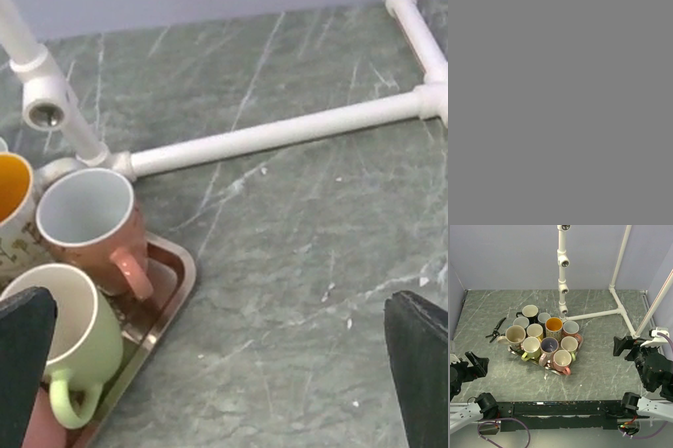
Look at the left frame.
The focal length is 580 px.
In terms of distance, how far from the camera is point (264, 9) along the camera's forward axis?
73.2cm

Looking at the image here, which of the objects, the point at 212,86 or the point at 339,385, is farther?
the point at 212,86

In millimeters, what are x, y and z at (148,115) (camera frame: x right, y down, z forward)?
(-87, -126, 670)

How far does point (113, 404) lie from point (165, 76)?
1.318 feet

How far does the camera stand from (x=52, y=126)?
1.606 ft

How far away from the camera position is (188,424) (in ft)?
1.512

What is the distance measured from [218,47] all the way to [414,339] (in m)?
0.639

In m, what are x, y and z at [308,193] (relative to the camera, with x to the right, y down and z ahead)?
(0.083, -0.030, 0.564)

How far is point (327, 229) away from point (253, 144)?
124 mm

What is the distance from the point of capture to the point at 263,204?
568mm

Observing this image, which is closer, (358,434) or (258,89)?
(358,434)

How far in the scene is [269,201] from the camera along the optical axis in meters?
0.568

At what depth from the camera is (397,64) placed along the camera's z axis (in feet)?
2.089

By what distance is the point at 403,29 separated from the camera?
2.105 ft

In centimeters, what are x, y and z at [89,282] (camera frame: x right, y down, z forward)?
(-10.0, 4.3, 42.8)

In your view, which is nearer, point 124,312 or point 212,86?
point 124,312

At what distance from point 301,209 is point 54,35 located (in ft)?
1.509

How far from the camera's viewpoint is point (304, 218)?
0.549m

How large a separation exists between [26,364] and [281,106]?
538 millimetres

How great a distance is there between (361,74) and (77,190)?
1.127 ft

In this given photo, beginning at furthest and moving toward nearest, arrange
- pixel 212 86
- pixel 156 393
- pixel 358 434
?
1. pixel 212 86
2. pixel 156 393
3. pixel 358 434

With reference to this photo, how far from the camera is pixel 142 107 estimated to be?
680mm

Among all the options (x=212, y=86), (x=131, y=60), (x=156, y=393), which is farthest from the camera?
(x=131, y=60)
